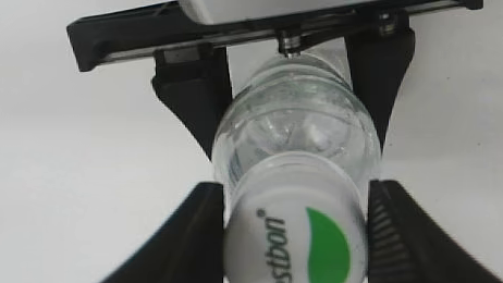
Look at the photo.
How far must the end effector travel sideways and vertically to aim directly at the cap at (297,254) in centimetres? Answer: left by 0.0 / down by 0.1
